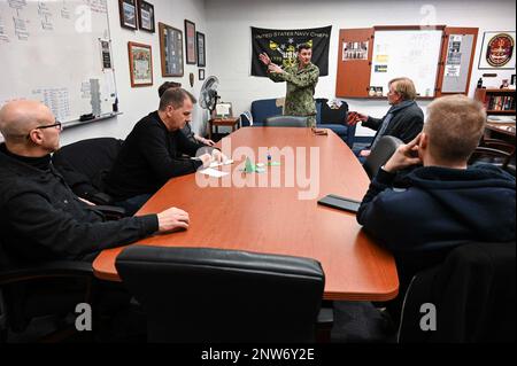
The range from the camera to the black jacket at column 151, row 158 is 3.18 metres.
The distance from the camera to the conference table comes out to 2.59 metres.
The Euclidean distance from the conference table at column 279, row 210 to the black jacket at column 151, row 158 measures 1.11 metres.
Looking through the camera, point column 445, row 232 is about 2.00 metres away.
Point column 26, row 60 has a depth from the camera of 3.23 metres.
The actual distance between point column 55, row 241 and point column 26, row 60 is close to 1.62 metres.
